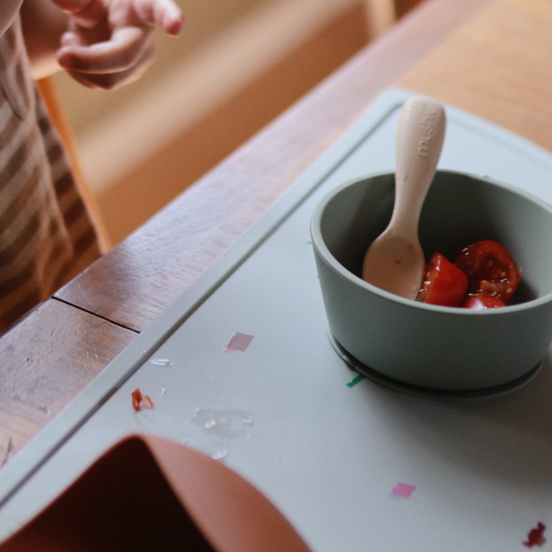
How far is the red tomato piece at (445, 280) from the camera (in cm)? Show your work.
Edges: (438, 252), (423, 302)
Real span across the view ≈ 2.3 cm
Span in the image = √((438 - 423)² + (302 - 252)²) = 52 px
Focal length ≈ 1510 px
Distance from the camera = focal length · real span / span in the image = 1510 · 2.3 / 52 = 66.8 cm
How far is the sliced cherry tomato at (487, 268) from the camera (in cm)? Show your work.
Edges: (455, 264), (516, 264)
Real span across the view ≈ 2.7 cm
Span in the image = 516 - 455 = 61 px
Distance from the camera = focal length · real span / span in the image = 1510 · 2.7 / 61 = 66.8 cm
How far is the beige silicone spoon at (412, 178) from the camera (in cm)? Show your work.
Edges: (427, 97), (388, 292)
Real span across the view ≈ 8.9 cm
Span in the image = √((427 - 388)² + (292 - 97)²) = 199 px
Distance from the camera = focal length · real span / span in the image = 1510 · 8.9 / 199 = 67.5 cm
